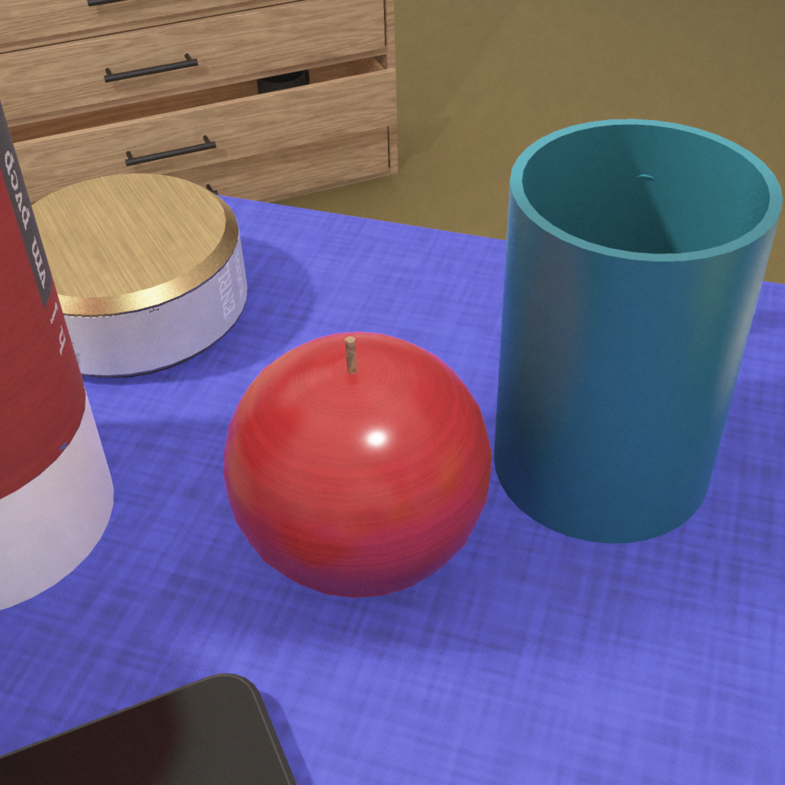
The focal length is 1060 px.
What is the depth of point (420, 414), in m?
0.261
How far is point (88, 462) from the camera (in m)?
0.301
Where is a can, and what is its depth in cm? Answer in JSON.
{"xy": [142, 270], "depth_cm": 35.5}
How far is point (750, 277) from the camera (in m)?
0.256
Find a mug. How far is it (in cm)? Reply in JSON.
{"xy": [626, 323], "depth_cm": 25.5}
